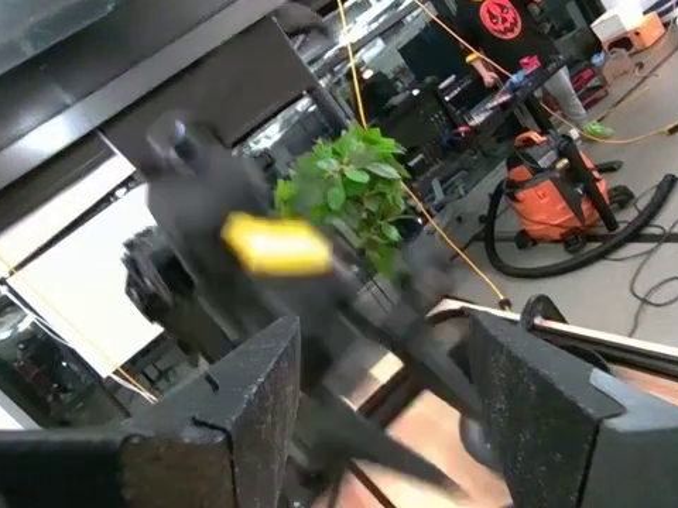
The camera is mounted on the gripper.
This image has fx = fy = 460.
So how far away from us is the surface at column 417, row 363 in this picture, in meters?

The surface at column 417, row 363 sits about 0.257 meters away.

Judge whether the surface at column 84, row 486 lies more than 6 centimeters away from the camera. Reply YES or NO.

NO

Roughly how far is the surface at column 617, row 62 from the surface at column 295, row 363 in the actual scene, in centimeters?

539.6 centimeters

